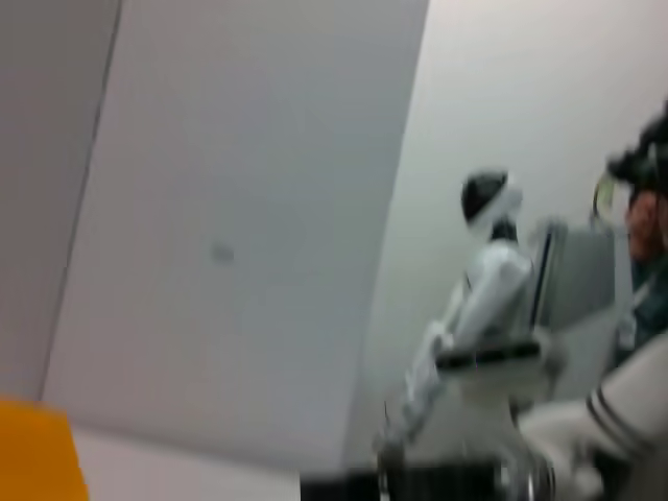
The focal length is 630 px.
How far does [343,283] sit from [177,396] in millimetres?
260

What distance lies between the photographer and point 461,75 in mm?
2394

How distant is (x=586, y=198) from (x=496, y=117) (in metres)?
0.444

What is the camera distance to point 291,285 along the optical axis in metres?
0.830

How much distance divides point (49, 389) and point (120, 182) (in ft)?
0.938

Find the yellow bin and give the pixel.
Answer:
(37, 452)

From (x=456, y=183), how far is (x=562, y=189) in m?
0.378

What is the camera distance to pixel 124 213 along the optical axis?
0.842 m

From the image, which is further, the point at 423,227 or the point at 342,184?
the point at 423,227

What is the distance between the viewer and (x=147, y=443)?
2.714 feet

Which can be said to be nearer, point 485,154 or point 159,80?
point 159,80

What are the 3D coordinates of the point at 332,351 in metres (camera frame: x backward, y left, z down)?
(-0.823, -0.007, 0.127)

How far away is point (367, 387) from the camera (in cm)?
258.6

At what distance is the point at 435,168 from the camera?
2.385m

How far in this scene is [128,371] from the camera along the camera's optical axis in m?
0.833

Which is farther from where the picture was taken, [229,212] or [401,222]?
[401,222]

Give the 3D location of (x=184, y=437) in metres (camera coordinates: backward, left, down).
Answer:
(-0.826, 0.185, 0.239)

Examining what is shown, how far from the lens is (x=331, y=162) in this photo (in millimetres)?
835
